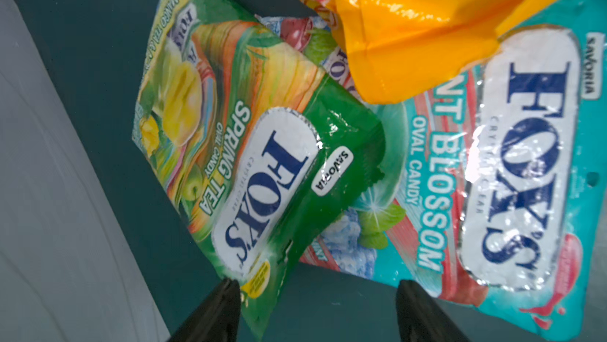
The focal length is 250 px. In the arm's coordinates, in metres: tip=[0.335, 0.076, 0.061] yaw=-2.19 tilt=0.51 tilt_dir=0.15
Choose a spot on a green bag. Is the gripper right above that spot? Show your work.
Green bag: pixel (237, 132)
Where the gripper would land: (342, 252)
Gap right in the picture ≈ -0.046 m
Gap up in the picture ≈ 0.057 m
Picture right, in the arm's axes = (cos(yaw), sin(yaw)) = (cos(-2.19), sin(-2.19)) = (-0.580, -0.814)
Picture up, in the arm's axes = (-sin(yaw), cos(yaw)) = (0.814, -0.580)
Move = gap right × picture right + gap up × picture up = -0.046 × (-0.580, -0.814) + 0.057 × (0.814, -0.580) = (0.073, 0.004) m
New position = tip + move = (0.335, 0.076) + (0.073, 0.004) = (0.408, 0.080) m
Distance to move = √(0.073² + 0.004²) = 0.073 m
Lined up (within 0.02 m)? 0.073 ≥ 0.02, so no
